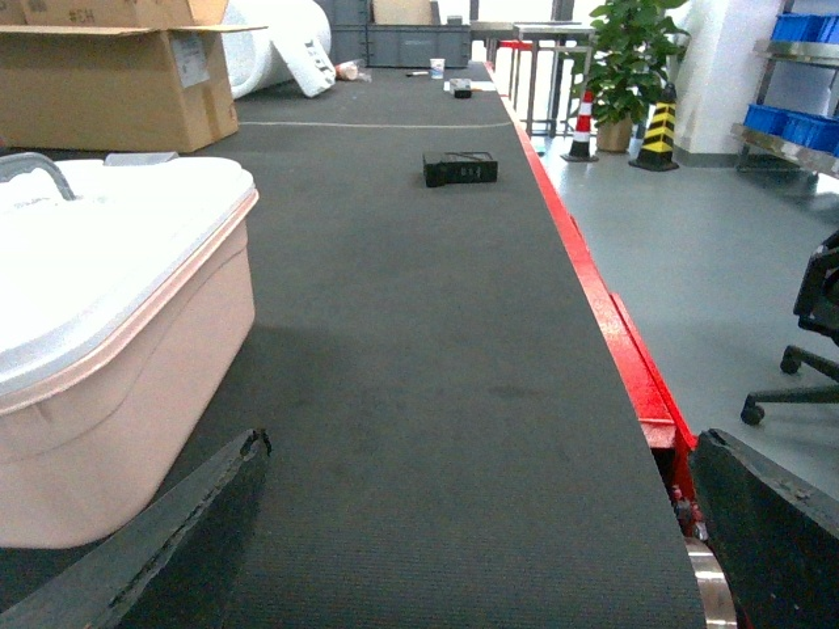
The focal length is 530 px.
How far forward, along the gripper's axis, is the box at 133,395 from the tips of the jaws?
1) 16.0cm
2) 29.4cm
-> 1
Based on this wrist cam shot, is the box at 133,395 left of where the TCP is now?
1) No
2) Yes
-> 2
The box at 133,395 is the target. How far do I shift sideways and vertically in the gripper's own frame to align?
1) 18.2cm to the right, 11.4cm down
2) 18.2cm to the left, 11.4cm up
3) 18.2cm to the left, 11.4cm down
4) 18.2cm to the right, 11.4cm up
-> 3
